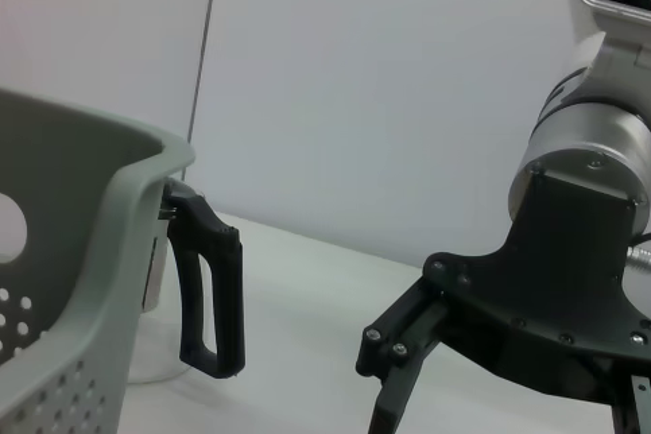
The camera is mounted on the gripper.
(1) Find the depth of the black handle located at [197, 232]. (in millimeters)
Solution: 467 mm.
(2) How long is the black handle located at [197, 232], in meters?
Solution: 0.109 m.
